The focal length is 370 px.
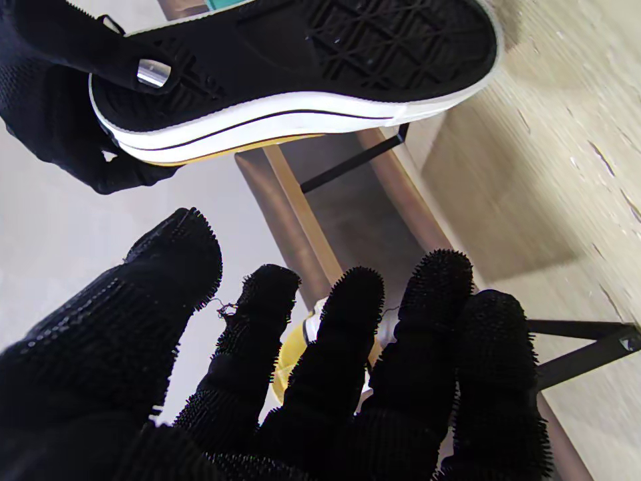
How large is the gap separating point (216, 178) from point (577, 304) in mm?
490

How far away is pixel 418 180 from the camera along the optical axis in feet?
1.715

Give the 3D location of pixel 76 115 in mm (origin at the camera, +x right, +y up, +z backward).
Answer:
(-145, 74, -202)

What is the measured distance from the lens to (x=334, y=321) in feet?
0.425

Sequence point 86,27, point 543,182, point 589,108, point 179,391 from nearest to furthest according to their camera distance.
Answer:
point 86,27, point 589,108, point 543,182, point 179,391

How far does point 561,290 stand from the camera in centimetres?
31.4

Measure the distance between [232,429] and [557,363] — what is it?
0.240m

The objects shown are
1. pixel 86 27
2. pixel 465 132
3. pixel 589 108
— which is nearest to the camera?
pixel 86 27

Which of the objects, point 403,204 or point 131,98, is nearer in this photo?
point 131,98

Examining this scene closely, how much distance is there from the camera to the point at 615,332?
0.854 feet

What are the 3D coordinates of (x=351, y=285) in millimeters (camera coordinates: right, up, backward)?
(11, -17, -135)

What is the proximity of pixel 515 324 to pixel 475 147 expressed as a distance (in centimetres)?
27.4

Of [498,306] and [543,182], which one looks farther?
[543,182]

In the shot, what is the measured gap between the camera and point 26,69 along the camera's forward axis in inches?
6.76

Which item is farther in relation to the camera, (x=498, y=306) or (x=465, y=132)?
(x=465, y=132)

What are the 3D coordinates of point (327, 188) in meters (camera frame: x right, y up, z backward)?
(0.009, 0.081, -0.578)

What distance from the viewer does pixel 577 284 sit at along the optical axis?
0.952 ft

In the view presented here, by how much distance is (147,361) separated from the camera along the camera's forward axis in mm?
59

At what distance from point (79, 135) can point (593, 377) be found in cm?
42.2

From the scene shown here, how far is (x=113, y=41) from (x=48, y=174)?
1.836 feet

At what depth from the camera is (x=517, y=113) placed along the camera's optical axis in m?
0.268

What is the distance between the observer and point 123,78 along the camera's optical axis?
170 mm

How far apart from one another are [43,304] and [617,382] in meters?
0.716
